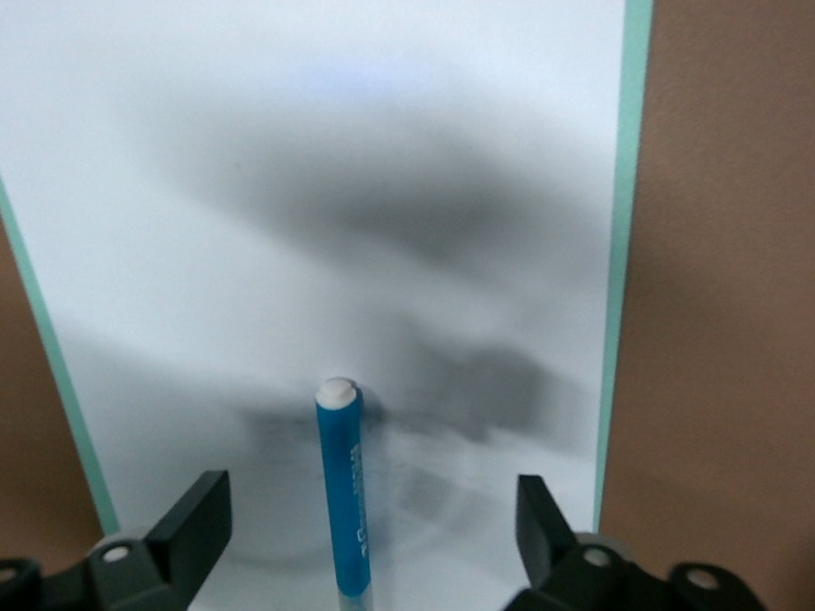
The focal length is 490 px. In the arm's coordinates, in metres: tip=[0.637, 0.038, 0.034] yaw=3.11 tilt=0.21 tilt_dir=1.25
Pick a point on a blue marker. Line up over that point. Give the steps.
Blue marker: pixel (338, 395)
Where the gripper would land: (387, 430)
Gap right in the picture ≈ -0.018 m
Gap up in the picture ≈ 0.018 m
Picture right, in the arm's axes = (cos(yaw), sin(yaw)) = (cos(3.11), sin(3.11)) = (-1.000, 0.032)
Picture up, in the arm's axes = (-sin(yaw), cos(yaw)) = (-0.032, -1.000)
Move = gap right * picture right + gap up * picture up = -0.018 * (-1.000, 0.032) + 0.018 * (-0.032, -1.000) = (0.017, -0.019) m
New position = tip + move = (0.637, 0.038) + (0.017, -0.019) = (0.654, 0.019) m
Length of the move = sqrt(0.017^2 + (-0.019)^2) = 0.025 m
Lined up already (within 0.02 m)? 0.025 >= 0.02, so no
